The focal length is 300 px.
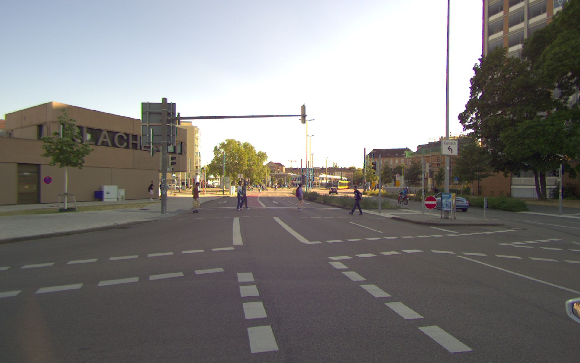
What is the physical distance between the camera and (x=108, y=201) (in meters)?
24.1

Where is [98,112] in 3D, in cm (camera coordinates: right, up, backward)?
(-1682, 591, -2578)

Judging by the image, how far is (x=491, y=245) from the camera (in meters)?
8.19

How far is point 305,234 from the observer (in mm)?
9157

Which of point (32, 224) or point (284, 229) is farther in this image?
point (32, 224)

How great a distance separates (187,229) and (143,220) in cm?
389

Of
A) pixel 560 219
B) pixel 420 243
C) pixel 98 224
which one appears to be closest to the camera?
pixel 420 243

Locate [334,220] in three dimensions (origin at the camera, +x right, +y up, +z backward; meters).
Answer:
(1.84, -1.53, -12.87)

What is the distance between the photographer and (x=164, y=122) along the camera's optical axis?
16.7m

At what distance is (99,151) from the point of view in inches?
1017

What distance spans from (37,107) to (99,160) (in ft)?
18.7

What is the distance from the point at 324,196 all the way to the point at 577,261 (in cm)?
2233

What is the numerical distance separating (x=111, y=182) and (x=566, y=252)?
3023 cm

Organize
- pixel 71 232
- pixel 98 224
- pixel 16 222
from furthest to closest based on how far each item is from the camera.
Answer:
pixel 16 222, pixel 98 224, pixel 71 232

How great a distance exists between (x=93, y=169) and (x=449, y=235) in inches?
1074

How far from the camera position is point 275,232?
9.31 m

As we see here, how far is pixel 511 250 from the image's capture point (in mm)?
7523

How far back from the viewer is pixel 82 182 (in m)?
24.7

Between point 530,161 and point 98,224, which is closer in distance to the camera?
point 98,224

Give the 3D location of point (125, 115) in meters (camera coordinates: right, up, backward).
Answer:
(-15.59, 6.16, -27.85)

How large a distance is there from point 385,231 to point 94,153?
25.6m

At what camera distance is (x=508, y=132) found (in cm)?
2759

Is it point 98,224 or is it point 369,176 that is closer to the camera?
point 98,224
